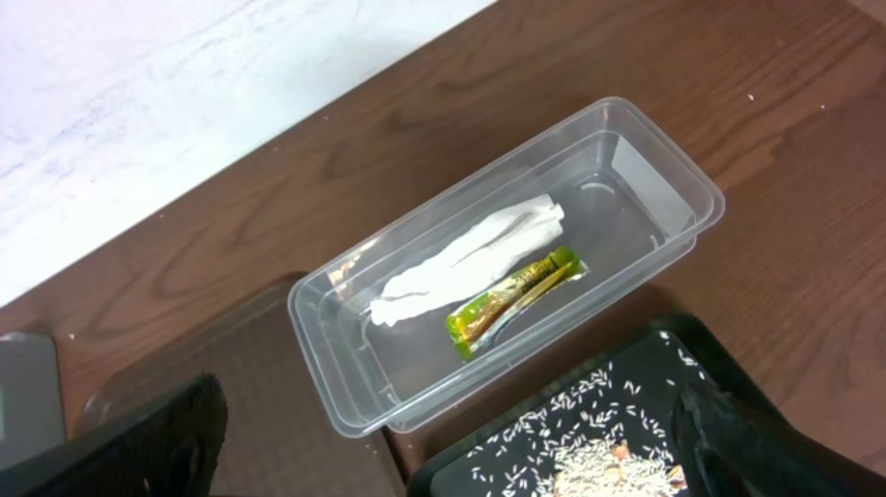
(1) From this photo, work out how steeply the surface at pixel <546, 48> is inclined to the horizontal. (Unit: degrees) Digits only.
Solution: 0
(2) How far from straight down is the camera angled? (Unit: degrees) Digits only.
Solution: 24
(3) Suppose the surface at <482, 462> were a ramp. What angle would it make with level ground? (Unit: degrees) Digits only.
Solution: 3
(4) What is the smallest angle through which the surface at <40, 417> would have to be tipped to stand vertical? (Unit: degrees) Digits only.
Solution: 4
